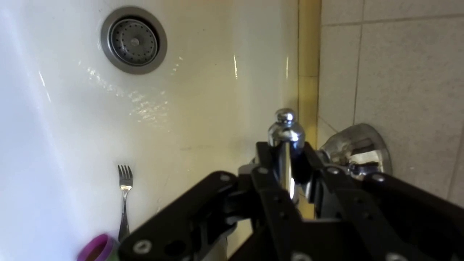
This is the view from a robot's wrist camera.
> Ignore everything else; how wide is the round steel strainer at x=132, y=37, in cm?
8.0 cm.
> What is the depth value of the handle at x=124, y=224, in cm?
63.3 cm.
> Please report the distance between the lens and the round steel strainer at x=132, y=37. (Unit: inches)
19.5 in.
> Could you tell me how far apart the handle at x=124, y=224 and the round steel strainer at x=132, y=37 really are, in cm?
42.5 cm.
